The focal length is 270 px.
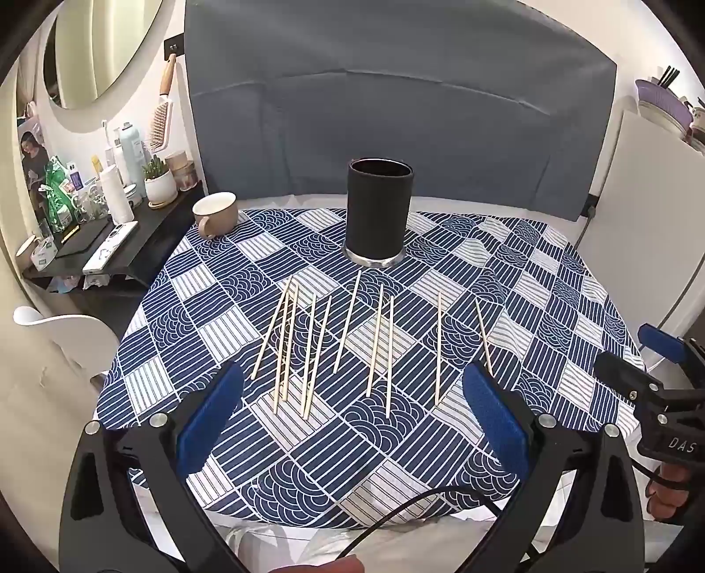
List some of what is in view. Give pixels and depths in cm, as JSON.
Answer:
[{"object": "wooden sticks", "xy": [372, 363], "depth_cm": 33.1}, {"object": "desk", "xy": [550, 264], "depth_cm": 50.8}, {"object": "beige mug", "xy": [216, 214], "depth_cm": 48.2}, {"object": "tablecloth", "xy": [506, 308], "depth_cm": 40.6}, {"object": "black cylinder holder", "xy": [378, 214], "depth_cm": 41.0}]

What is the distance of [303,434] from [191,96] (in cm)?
72.7

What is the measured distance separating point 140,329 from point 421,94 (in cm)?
72.1

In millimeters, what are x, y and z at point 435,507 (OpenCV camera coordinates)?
(87, 228, 202)

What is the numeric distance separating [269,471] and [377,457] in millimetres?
117

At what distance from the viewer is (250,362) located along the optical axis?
0.327 meters

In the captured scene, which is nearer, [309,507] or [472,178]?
[309,507]

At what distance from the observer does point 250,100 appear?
477 millimetres

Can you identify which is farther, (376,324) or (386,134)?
(386,134)

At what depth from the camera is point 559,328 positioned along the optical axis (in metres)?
0.376

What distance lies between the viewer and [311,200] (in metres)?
0.672

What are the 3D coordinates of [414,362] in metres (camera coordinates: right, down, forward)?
(0.082, 0.097, 0.338)

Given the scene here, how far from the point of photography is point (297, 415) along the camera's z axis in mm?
282

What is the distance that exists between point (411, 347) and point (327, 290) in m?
0.158

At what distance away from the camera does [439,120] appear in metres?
0.518

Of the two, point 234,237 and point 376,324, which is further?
point 234,237

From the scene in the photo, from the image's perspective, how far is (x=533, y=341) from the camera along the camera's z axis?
35.8 centimetres

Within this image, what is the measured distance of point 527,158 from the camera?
0.562 metres
